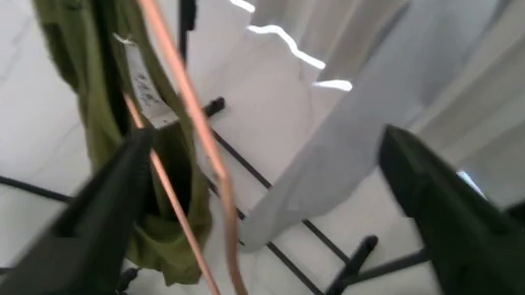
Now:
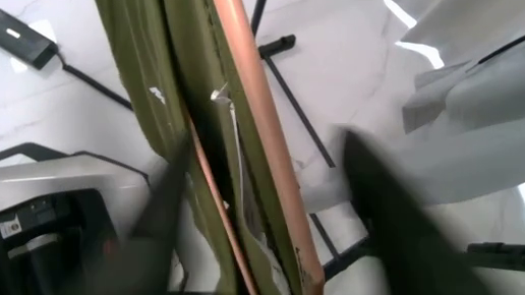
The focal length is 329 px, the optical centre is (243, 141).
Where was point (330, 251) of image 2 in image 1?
[314, 294]
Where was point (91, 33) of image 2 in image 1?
[19, 139]
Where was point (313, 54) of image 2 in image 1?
[244, 110]
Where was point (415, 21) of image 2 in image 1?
[323, 63]
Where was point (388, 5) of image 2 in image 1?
[297, 55]
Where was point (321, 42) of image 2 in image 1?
[248, 98]
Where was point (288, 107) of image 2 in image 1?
[234, 163]
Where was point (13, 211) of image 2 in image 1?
out of view
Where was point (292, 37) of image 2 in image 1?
[221, 99]
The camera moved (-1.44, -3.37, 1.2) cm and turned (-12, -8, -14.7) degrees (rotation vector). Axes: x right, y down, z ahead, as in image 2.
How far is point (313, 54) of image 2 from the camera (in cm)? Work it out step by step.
In image 1: (244, 110)
Lens distortion: small
Corrected for the turn = (244, 110) rotated by (12, 8, 14.7) degrees = (308, 45)
Shift in y = 45 - 54 = -9 px, too small to triangulate
Depth by eye ≈ 118.9 cm
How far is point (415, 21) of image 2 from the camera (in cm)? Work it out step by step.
In image 1: (323, 63)
Lens distortion: small
Corrected for the turn = (323, 63) rotated by (12, 8, 14.7) degrees = (410, 13)
Shift in y = 13 - 21 = -8 px, too small to triangulate
Depth by eye ≈ 123.2 cm
